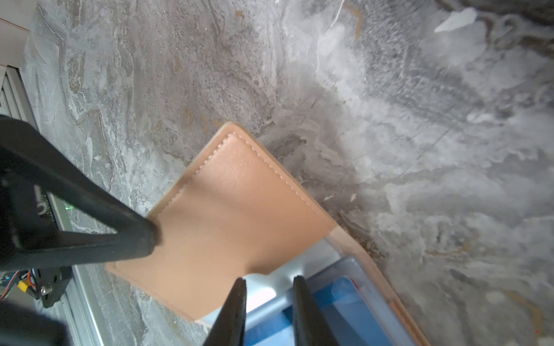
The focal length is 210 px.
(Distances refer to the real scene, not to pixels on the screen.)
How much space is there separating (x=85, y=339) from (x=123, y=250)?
23.8cm

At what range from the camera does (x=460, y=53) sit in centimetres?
8.5

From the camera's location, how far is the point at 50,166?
7.7 centimetres

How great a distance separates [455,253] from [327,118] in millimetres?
76

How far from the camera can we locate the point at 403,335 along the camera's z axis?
3.35 inches

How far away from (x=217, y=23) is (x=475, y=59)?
0.471 feet

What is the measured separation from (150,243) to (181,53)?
0.135 m

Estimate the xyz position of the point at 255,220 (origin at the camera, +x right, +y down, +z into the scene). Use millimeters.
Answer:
(-9, 19, 86)

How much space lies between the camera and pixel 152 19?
172 millimetres

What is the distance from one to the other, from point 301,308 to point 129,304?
189 millimetres

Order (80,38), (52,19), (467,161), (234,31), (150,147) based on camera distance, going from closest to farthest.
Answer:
(467,161) < (234,31) < (150,147) < (80,38) < (52,19)

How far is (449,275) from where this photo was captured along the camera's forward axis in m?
0.086

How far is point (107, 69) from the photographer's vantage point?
203mm

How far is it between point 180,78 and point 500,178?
18.8 cm

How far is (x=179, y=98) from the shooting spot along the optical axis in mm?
155

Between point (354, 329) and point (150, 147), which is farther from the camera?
point (150, 147)

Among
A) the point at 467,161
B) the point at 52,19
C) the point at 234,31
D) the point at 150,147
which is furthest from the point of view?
the point at 52,19

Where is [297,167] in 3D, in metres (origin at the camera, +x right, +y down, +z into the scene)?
(0.011, -0.003, 0.113)

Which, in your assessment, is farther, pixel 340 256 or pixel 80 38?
pixel 80 38

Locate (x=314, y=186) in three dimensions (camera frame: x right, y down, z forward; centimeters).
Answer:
(1.9, 0.6, 10.9)

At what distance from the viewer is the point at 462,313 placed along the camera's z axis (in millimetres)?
84

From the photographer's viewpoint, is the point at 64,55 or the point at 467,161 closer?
the point at 467,161

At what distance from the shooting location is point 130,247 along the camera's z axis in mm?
87
